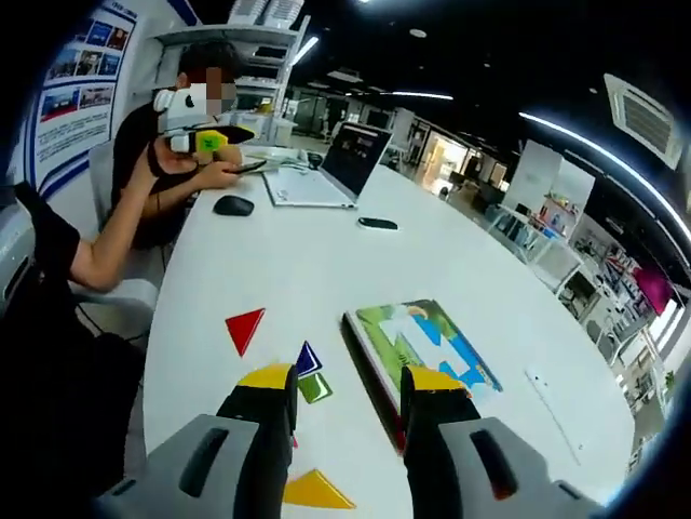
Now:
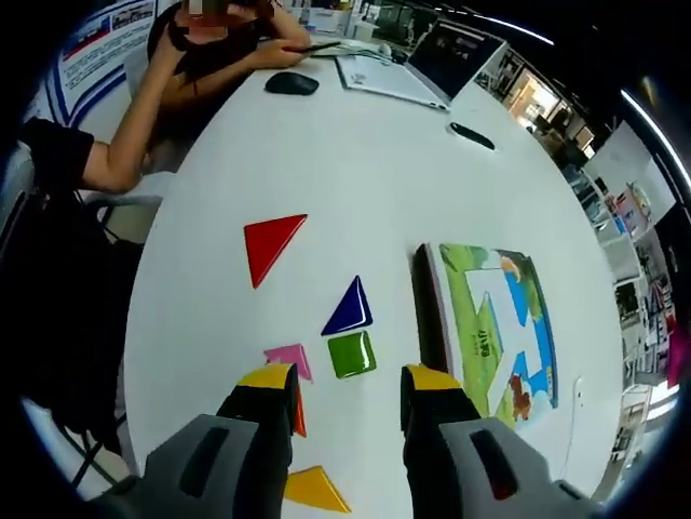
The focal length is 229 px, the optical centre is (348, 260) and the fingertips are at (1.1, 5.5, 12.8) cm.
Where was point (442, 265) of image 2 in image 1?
[359, 322]
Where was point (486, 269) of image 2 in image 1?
[395, 318]
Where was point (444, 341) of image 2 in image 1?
[374, 368]
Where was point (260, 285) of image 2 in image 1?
[244, 355]
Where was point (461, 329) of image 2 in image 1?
[384, 356]
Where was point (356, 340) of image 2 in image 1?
[313, 378]
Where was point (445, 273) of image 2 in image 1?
[362, 327]
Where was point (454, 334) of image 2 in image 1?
[379, 360]
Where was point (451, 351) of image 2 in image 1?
[380, 371]
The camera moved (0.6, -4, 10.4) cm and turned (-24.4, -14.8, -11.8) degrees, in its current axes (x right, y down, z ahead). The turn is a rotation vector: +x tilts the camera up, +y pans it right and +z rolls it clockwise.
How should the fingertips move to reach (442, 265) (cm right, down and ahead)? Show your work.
Same point in image 1: (359, 322)
Lens distortion: small
Without the rotation = (359, 322) rotated by (24.4, 14.8, 11.8) degrees = (417, 231)
Disparity in y = 231 - 265 = -34 px
Pixels from centre = 231 - 260 = -29 px
Depth = (focal length * move down - pixels from centre * move ahead) / disparity = (229 * (-4) - (-29) * 10.4) / (-34) = (-916 - (-301.6)) / (-34) = -614.4 / (-34) = 18.1 cm
Right of the camera ≈ 7.9 cm
Down from the camera ≈ 0.4 cm
From the fingertips = (right, down, depth) - fingertips = (7.9, 0.4, 18.1) - (1.1, 5.5, 12.8) = (6.8, -5.1, 5.3) cm
If I closed now, would that point be between the fingertips? no
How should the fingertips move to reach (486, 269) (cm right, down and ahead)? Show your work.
Same point in image 1: (395, 318)
Lens distortion: too large to triangulate
Estimated depth ≈ 20.3 cm
Right of the camera ≈ 14.1 cm
Down from the camera ≈ 0.9 cm
From the fingertips = (right, down, depth) - fingertips = (14.1, 0.9, 20.3) - (1.1, 5.5, 12.8) = (13.0, -4.6, 7.5) cm
If I closed now, would that point be between the fingertips? no
